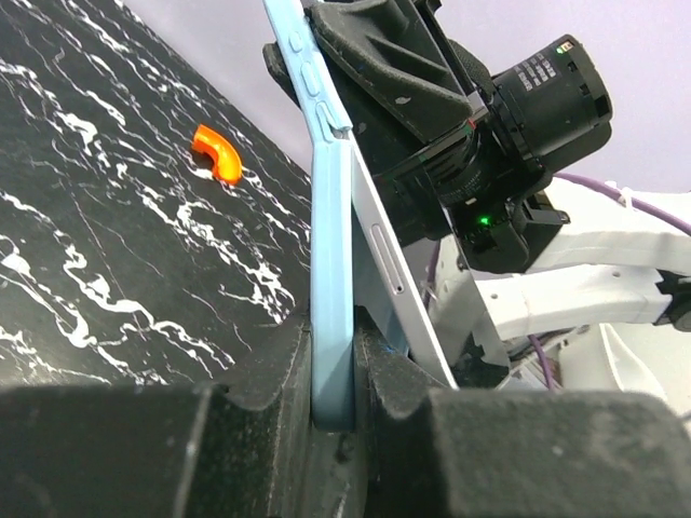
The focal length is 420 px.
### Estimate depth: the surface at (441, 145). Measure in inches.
7.1

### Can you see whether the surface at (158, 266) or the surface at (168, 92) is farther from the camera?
surface at (168, 92)

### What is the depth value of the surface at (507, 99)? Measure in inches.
9.5

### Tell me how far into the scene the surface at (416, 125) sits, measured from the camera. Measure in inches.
6.4

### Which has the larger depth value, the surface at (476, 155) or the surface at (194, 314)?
surface at (194, 314)

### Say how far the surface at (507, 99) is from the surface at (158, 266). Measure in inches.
13.3

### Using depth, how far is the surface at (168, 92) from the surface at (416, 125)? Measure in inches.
20.6

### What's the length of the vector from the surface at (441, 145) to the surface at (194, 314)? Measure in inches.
12.2

